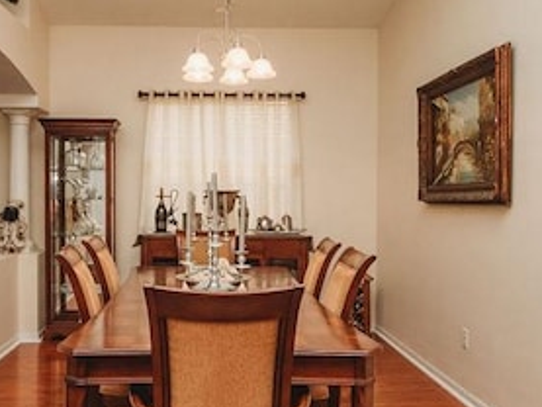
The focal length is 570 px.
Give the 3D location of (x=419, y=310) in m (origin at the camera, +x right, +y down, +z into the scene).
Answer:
(1.05, 0.77, 4.25)

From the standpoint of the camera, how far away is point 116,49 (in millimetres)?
5070

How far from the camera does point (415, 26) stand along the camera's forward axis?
4408mm

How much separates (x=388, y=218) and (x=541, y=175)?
2266 mm

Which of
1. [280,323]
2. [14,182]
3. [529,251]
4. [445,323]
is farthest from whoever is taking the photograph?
[14,182]

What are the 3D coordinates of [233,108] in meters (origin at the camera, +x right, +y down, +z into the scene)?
(-0.35, -0.85, 5.15)

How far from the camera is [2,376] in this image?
11.9ft

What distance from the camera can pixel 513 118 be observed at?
303 centimetres

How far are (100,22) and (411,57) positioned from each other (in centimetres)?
267

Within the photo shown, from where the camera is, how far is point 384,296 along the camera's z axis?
507 centimetres

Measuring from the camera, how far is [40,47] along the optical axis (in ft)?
15.5

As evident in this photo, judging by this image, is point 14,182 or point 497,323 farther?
point 14,182

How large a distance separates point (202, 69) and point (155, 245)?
2.00 m

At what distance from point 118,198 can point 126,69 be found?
46.0 inches

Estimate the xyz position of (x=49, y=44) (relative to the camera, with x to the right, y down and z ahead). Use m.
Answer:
(-2.01, -1.44, 5.00)

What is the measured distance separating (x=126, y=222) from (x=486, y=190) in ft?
10.2

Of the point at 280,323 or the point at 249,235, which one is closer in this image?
the point at 280,323

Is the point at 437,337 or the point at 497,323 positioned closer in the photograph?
the point at 497,323

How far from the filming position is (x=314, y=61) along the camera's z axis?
533 cm

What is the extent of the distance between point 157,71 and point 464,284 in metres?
3.17

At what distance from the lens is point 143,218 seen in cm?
501

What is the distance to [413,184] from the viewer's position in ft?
14.5

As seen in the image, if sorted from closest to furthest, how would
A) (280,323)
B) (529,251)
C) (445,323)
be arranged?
(280,323) < (529,251) < (445,323)
